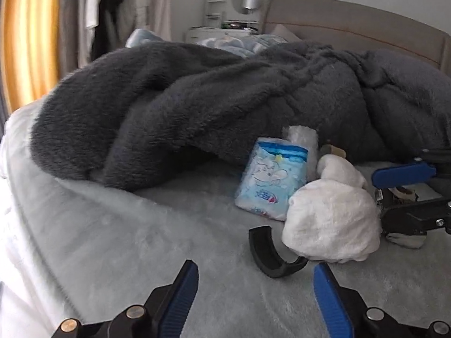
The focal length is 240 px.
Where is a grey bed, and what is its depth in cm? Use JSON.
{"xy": [217, 337], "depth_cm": 13.2}
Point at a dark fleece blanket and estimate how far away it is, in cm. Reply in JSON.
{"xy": [194, 108], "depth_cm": 20.0}
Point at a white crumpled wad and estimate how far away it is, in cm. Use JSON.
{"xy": [331, 222], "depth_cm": 16.4}
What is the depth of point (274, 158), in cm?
23.1
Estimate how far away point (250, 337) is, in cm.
13.4
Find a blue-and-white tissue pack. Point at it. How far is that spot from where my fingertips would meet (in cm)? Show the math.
Where the fingertips would meet: at (255, 267), depth ≈ 13.1 cm
Blue-and-white tissue pack: at (274, 183), depth ≈ 22.4 cm
Ahead = object depth − fingertip depth = 22.4 − 13.1 = 9.3 cm
Right of the fingertips ≈ 1.8 cm
Down from the fingertips ≈ -5.4 cm
Distance = √(ahead² + right² + down²) = √(9.3² + 1.8² + (-5.4)²) = 10.9 cm
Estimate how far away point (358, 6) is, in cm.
130.7
